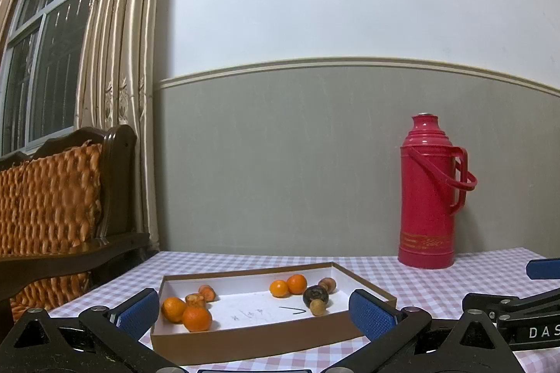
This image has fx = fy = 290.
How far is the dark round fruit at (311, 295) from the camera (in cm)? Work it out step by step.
Real span ≈ 4.2 cm
Opposite edges: (302, 297), (328, 293)
Span in pixels = √((328 − 302)² + (297 − 293)²) = 26 px
Distance from the camera = focal length × real span / span in pixels = 290 × 4.2 / 26 = 46.8 cm
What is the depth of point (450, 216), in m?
0.56
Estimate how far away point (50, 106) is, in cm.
119.6
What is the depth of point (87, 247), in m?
0.61
